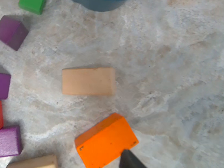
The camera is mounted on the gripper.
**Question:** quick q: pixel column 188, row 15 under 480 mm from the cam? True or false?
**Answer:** true

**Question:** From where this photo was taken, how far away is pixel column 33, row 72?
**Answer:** approx. 218 mm

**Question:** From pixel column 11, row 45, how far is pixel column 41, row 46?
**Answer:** approx. 40 mm

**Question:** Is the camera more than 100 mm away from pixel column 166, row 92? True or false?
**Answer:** true

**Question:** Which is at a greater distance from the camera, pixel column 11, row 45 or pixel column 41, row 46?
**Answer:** pixel column 41, row 46

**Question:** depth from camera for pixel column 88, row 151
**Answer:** approx. 211 mm

